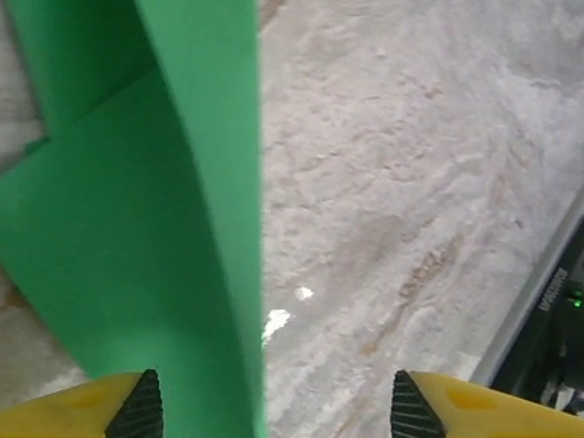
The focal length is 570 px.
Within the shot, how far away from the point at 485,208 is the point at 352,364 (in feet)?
0.361

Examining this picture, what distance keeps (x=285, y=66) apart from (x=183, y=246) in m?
0.054

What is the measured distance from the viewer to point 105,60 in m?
0.094

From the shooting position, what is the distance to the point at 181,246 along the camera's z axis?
0.106m

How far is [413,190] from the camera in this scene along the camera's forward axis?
0.199 meters

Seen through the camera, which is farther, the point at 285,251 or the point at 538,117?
the point at 538,117

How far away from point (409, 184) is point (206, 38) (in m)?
0.109

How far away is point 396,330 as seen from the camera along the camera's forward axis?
0.679 ft

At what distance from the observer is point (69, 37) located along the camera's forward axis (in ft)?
0.291

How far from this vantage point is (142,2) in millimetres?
92

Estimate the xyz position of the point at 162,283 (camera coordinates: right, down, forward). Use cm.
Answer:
(-2.4, 1.2, 10.6)

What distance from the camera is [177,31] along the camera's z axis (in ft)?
0.325

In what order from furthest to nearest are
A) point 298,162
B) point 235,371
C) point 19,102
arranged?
point 298,162
point 235,371
point 19,102

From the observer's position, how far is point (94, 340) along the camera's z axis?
103 millimetres

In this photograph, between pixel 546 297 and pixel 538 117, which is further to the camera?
pixel 546 297

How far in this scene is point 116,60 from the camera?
0.312ft

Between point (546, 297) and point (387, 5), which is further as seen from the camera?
point (546, 297)

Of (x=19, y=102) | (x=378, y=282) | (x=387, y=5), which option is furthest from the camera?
(x=378, y=282)

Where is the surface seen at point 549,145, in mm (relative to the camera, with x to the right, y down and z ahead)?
(145, -42, 325)

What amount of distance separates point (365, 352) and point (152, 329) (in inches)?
3.96

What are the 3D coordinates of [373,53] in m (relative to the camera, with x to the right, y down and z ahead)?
(0.023, -0.048, 0.165)

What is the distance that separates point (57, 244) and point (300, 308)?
0.079 meters

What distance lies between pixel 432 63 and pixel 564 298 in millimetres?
232
